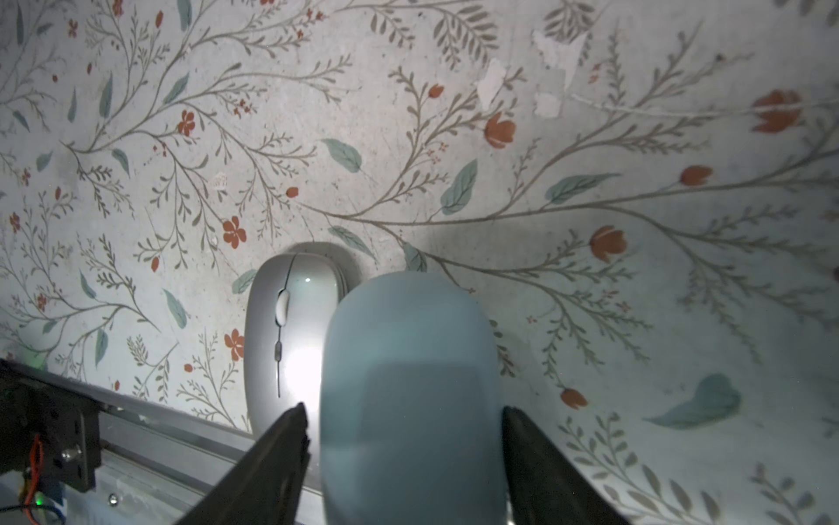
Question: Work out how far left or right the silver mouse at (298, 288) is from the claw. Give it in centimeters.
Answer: 5.1 centimeters to the left.

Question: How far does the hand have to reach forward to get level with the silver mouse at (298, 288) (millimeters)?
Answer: 53 millimeters.

